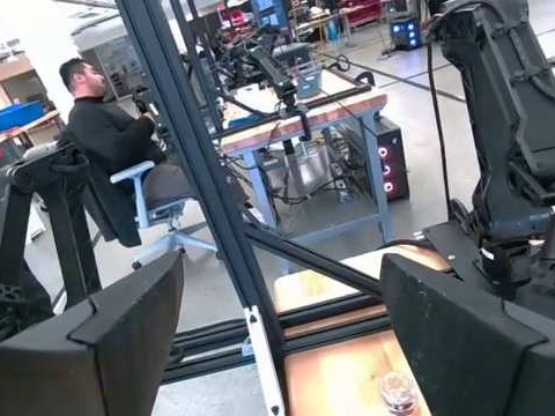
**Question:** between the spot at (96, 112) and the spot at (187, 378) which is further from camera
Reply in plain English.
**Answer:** Between the spot at (96, 112) and the spot at (187, 378), the greater distance from the camera belongs to the spot at (96, 112).

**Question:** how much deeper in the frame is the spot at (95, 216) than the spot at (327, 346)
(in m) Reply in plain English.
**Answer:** Along the depth axis, the spot at (95, 216) lies beyond the spot at (327, 346) by 1.55 metres.

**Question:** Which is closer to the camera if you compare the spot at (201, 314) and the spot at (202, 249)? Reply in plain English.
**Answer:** Checking the spot at (201, 314) against the spot at (202, 249), the one with less depth is the spot at (201, 314).

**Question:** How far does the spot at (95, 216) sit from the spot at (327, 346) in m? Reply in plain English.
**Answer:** distance from the spot at (327, 346) to the spot at (95, 216) is roughly 1.93 metres

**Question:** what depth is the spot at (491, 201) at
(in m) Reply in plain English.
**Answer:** Looking through the camera, the spot at (491, 201) is about 0.51 metres away.

